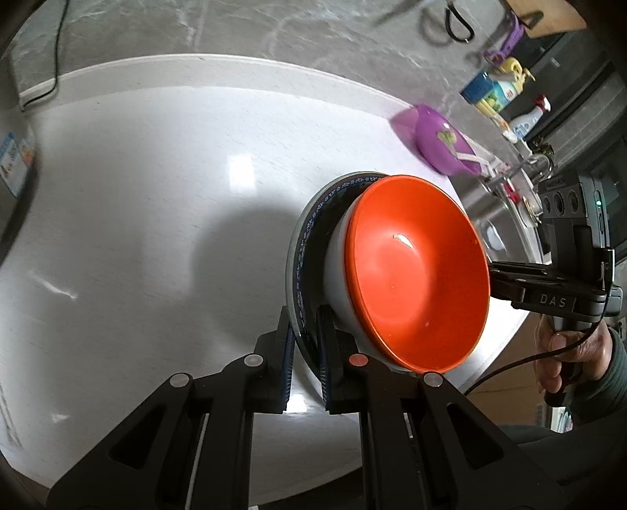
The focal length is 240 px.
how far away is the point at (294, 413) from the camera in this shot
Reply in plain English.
The camera is 192 mm from the point at (294, 413).

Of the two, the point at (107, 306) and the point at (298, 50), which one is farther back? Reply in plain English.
That's the point at (298, 50).

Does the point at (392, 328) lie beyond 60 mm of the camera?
yes

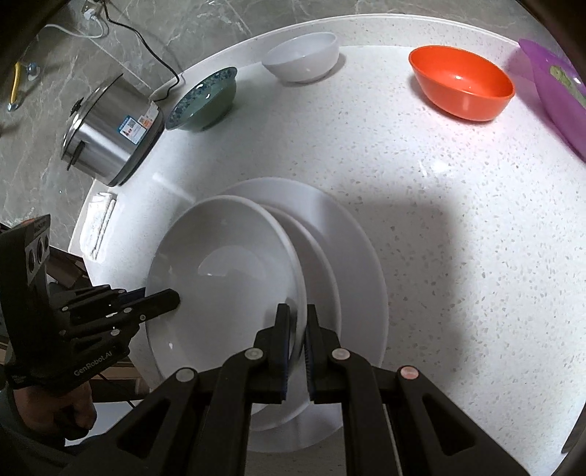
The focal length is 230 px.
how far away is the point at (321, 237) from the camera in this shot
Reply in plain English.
The camera is 144 mm from the point at (321, 237).

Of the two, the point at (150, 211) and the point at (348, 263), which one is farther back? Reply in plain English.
That's the point at (150, 211).

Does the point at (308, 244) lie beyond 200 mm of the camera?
no

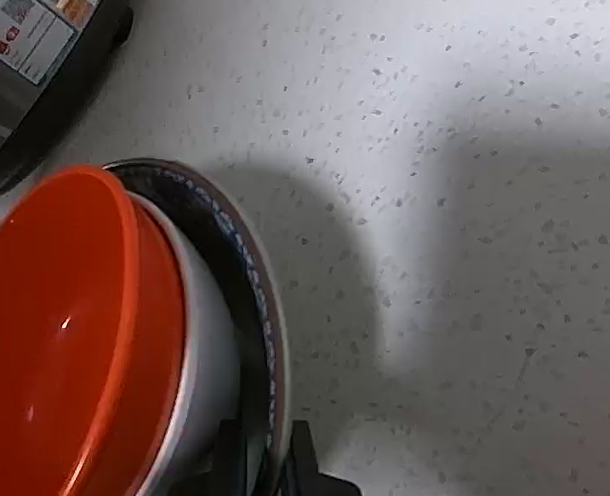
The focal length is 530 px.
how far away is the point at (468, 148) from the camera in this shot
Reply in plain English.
The camera is 174 mm from the point at (468, 148).

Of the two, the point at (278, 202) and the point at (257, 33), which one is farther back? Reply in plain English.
That's the point at (257, 33).

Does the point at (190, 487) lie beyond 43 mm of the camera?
yes

